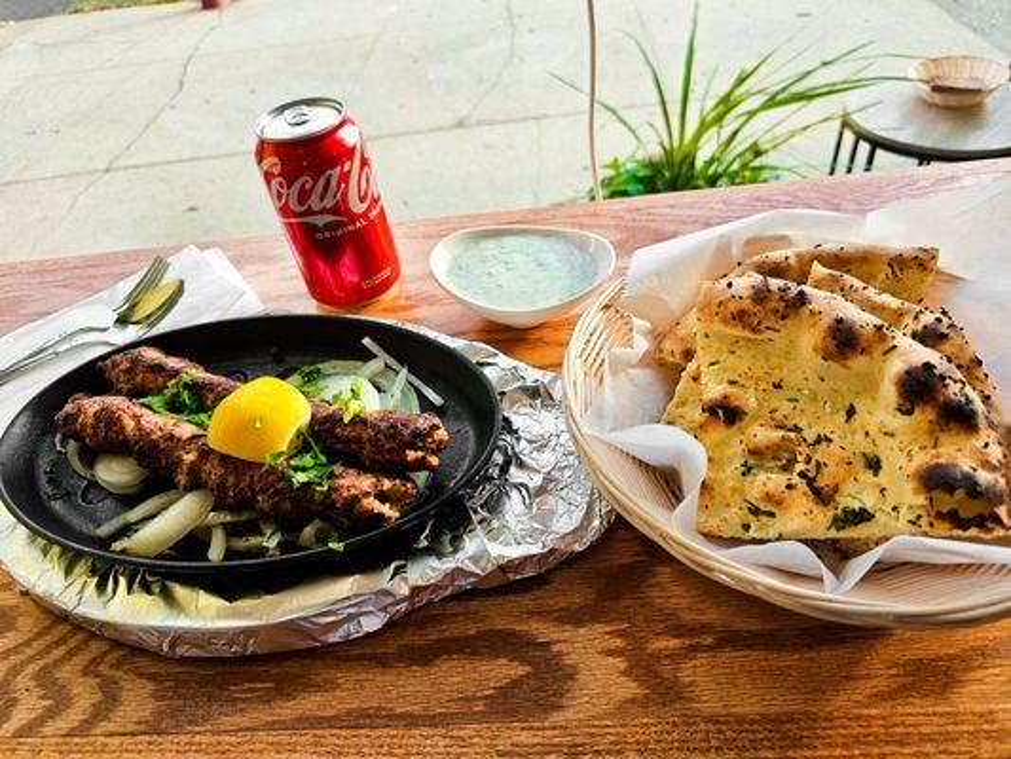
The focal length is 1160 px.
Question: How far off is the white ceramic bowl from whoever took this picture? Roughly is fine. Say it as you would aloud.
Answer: sixty-eight centimetres

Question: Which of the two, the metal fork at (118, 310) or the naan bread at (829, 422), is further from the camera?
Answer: the metal fork

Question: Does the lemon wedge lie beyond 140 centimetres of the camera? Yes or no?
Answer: no

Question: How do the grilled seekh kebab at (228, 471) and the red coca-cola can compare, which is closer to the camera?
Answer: the grilled seekh kebab

